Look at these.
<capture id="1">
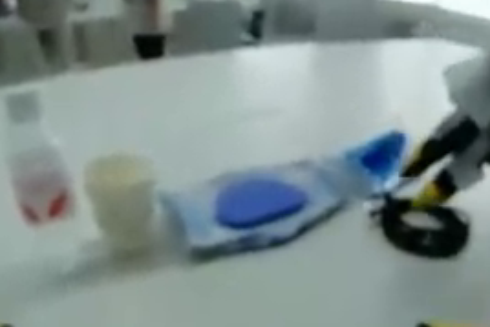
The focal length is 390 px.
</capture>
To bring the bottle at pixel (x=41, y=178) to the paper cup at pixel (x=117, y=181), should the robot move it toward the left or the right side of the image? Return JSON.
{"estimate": "right"}
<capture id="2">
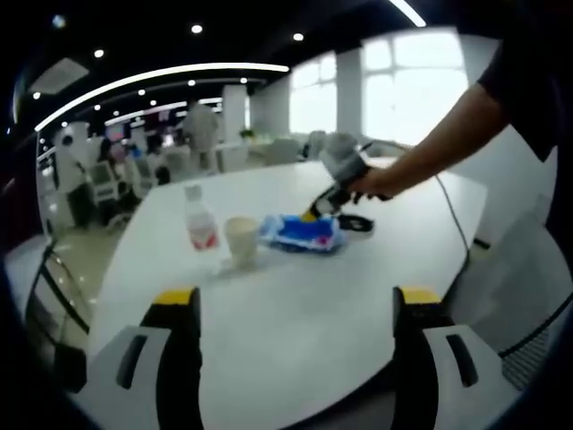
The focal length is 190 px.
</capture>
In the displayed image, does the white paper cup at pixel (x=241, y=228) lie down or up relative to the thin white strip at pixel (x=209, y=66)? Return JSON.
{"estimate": "down"}
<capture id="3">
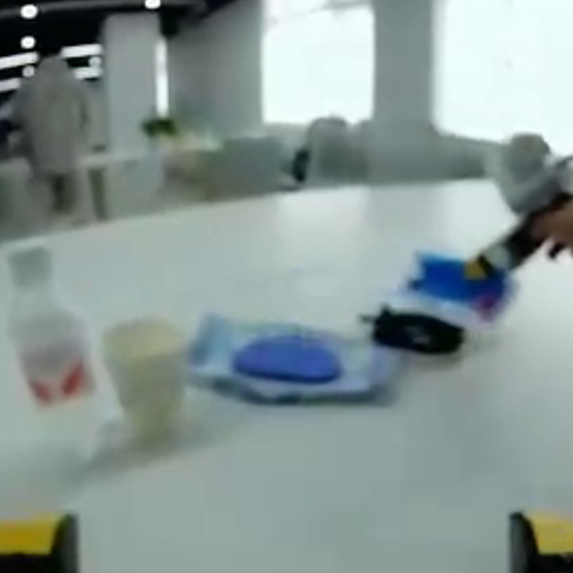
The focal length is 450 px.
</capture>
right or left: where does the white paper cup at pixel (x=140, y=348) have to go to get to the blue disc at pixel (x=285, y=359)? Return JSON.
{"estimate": "right"}
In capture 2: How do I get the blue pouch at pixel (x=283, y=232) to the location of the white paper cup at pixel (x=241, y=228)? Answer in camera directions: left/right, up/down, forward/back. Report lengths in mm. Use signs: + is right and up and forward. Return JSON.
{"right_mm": -70, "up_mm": 18, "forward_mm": -112}
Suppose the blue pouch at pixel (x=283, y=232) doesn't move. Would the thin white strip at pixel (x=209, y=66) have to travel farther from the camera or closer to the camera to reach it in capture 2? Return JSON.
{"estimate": "closer"}
